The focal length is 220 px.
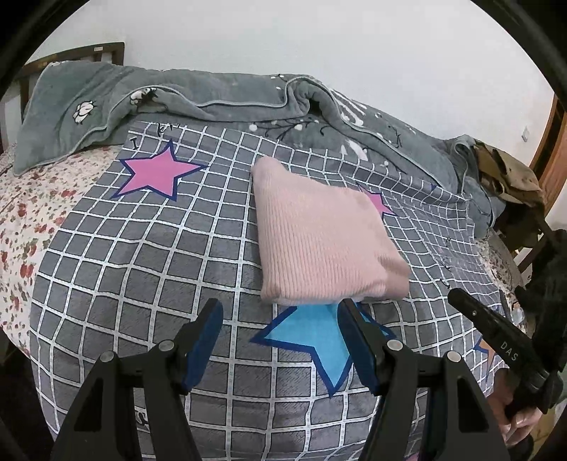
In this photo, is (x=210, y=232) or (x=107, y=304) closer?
(x=107, y=304)

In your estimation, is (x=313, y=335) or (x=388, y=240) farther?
(x=388, y=240)

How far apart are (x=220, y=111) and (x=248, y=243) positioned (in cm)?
35.1

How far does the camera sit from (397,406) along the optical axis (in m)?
0.044

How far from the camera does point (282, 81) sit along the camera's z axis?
0.490 metres

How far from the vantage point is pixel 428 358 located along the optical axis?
65 millimetres

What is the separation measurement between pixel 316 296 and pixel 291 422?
5.46 inches

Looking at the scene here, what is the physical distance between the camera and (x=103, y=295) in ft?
0.574

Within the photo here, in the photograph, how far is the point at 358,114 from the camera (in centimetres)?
55.6

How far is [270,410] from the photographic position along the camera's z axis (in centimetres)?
17.0

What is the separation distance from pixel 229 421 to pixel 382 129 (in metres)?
0.749

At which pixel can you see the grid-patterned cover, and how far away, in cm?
[142, 270], 20.6 cm

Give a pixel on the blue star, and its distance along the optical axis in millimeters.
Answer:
[319, 337], 217 millimeters

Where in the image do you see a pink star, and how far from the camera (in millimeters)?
(160, 174), 334 millimeters

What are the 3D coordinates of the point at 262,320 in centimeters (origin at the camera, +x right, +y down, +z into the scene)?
(-1.9, 7.7, 21.6)

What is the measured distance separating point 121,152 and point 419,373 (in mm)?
535

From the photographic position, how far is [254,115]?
0.449 meters

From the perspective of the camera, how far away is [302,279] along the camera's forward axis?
209mm

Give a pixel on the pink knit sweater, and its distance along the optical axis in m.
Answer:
[319, 234], 0.249 m

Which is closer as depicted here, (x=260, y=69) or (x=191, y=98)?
(x=191, y=98)

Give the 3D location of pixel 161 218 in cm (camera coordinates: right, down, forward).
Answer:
(-16.4, -3.9, 26.6)

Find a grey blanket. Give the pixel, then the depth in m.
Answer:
(213, 96), 0.416 m
